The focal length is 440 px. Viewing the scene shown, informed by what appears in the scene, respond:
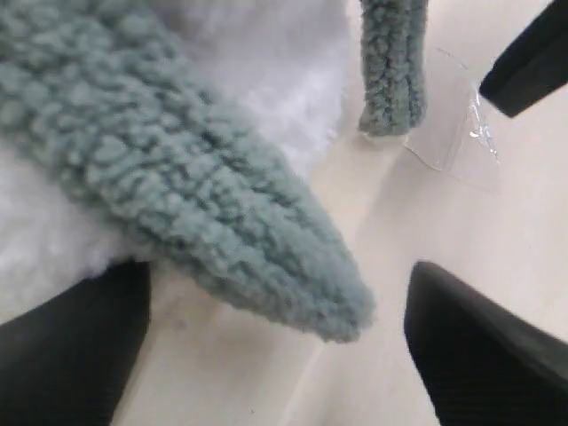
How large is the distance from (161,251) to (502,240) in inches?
7.76

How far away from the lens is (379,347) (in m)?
0.184

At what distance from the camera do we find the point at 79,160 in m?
0.083

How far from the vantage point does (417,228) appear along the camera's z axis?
218 millimetres

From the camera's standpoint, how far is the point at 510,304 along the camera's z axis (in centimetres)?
21.3

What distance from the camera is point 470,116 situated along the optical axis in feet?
0.874

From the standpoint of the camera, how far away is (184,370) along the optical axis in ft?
0.524

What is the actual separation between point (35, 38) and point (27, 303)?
54 millimetres

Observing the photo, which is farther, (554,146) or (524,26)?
(524,26)

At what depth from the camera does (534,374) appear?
6.7 cm

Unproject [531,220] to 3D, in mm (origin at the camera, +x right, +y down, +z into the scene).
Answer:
(137, 15, 242)

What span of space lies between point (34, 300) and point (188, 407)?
0.084 m

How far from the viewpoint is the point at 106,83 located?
0.082 metres

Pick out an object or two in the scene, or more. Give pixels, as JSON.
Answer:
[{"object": "clear scrap", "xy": [452, 134]}]

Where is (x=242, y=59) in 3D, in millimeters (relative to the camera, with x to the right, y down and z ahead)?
(-9, -31, 100)

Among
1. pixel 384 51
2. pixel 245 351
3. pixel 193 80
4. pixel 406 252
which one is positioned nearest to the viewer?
pixel 193 80

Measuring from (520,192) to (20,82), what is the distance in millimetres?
251
